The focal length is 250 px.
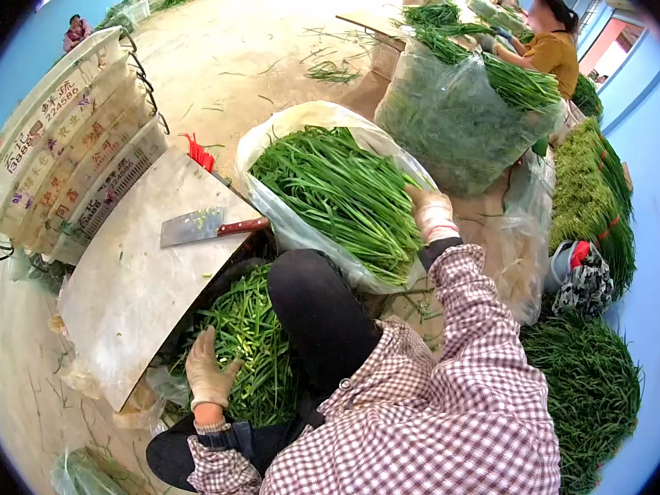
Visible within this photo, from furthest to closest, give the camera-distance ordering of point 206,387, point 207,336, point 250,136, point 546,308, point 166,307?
point 546,308
point 250,136
point 166,307
point 207,336
point 206,387

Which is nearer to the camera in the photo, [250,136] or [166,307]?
[166,307]

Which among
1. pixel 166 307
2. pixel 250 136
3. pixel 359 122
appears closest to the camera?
pixel 166 307

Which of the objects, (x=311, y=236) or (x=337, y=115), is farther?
(x=337, y=115)

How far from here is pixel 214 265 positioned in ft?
1.715

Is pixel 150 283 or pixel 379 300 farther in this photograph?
pixel 379 300

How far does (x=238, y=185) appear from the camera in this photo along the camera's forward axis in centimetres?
58.0

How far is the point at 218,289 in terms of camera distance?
602mm

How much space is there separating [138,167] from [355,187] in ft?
2.464

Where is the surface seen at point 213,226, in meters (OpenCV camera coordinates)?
(-0.271, -0.050, 0.543)

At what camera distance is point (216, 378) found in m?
0.360

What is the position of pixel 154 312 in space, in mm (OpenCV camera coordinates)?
(-420, 151, 487)

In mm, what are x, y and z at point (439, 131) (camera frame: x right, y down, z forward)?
(396, -423, 789)

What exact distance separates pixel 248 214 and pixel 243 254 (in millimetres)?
134

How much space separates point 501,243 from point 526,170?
730 mm

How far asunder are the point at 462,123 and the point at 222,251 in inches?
33.22

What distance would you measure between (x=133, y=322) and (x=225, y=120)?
3.264ft

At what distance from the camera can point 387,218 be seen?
60.9 cm

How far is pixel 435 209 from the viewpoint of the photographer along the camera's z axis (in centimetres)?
46.7

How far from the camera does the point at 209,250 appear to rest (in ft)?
1.739

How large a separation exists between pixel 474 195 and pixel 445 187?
0.636ft

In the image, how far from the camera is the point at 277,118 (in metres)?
0.602

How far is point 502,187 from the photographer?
1103 mm
